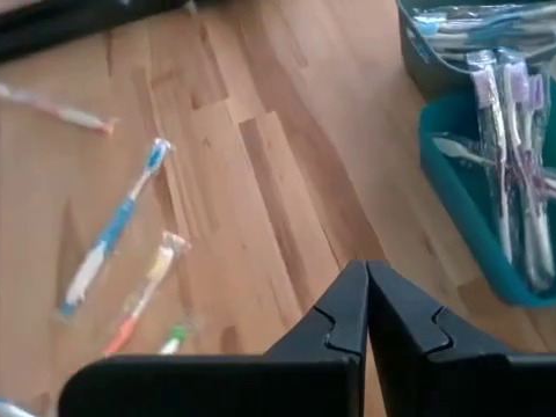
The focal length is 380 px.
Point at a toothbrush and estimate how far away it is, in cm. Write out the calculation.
Location: (100, 253)
Edge pixels: (62, 314), (166, 140)
Size in the image = sqrt((166 - 62)**2 + (314 - 140)**2) = 203 px
True size ~ 19.4 cm
Depth = focal length * true size / size in the image = 380 * 19.4 / 203 = 36.3 cm
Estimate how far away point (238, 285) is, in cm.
33.8
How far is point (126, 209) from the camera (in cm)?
37.6
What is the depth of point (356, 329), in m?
0.065
